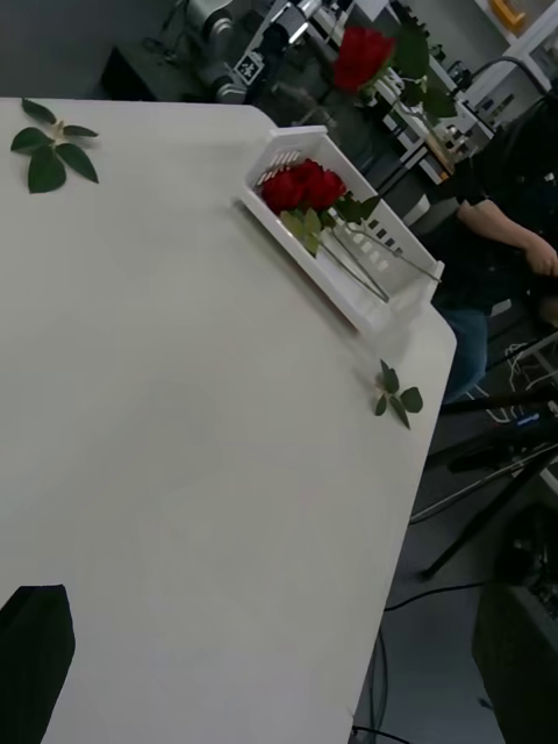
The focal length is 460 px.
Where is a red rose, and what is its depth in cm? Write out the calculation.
Position in the image: (279, 192)
Endpoints: (271, 177), (294, 207)
Apparent size = √((294 - 271)² + (207 - 177)²) = 38 px
Actual size ≈ 6.4 cm
Distance from the camera = focal length · actual size / apparent size = 460 · 6.4 / 38 = 77.5 cm
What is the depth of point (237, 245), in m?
0.691
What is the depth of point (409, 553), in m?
1.781
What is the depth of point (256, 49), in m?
1.783
